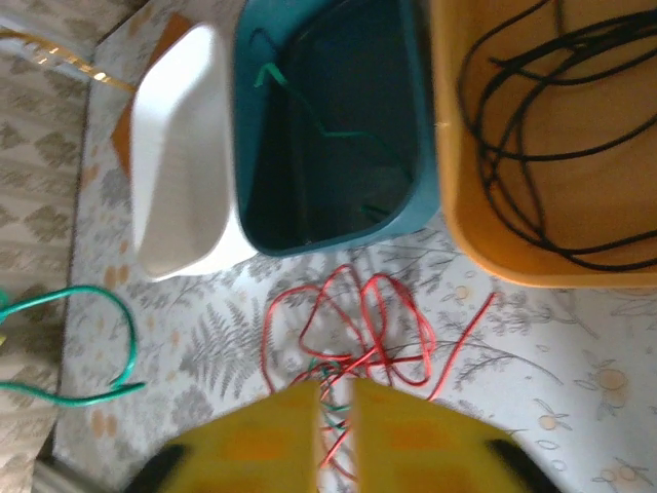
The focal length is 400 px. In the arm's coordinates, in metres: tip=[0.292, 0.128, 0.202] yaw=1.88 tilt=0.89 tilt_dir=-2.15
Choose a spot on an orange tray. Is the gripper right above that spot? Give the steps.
Orange tray: at (598, 197)
Going straight down, the gripper lands at: (527, 354)
Offset right in the picture ≈ 0.049 m
Offset up in the picture ≈ 0.086 m
Picture right, in the arm's axes = (cos(yaw), sin(yaw)) = (cos(1.88), sin(1.88)) = (-0.304, 0.953)
Picture up, in the arm's axes = (-sin(yaw), cos(yaw)) = (-0.953, -0.304)
Move = offset right × picture right + offset up × picture up = 0.049 × (-0.304, 0.953) + 0.086 × (-0.953, -0.304) = (-0.097, 0.021) m
Goal = tip + move = (0.292, 0.128) + (-0.097, 0.021) = (0.195, 0.149) m
Length of the move = √((-0.097)² + 0.021²) = 0.099 m
Lined up (within 0.02 m)? 0.099 ≥ 0.02, so no
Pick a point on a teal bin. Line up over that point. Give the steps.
Teal bin: at (315, 192)
Going straight down, the gripper lands at: (527, 354)
Offset right in the picture ≈ -0.157 m
Offset up in the picture ≈ 0.137 m
Picture right, in the arm's axes = (cos(yaw), sin(yaw)) = (cos(1.88), sin(1.88)) = (-0.304, 0.953)
Picture up, in the arm's axes = (-sin(yaw), cos(yaw)) = (-0.953, -0.304)
Move = offset right × picture right + offset up × picture up = -0.157 × (-0.304, 0.953) + 0.137 × (-0.953, -0.304) = (-0.083, -0.191) m
Goal = tip + move = (0.292, 0.128) + (-0.083, -0.191) = (0.209, -0.063) m
Length of the move = √((-0.083)² + (-0.191)²) = 0.208 m
Lined up already (within 0.02 m)? 0.208 ≥ 0.02, so no
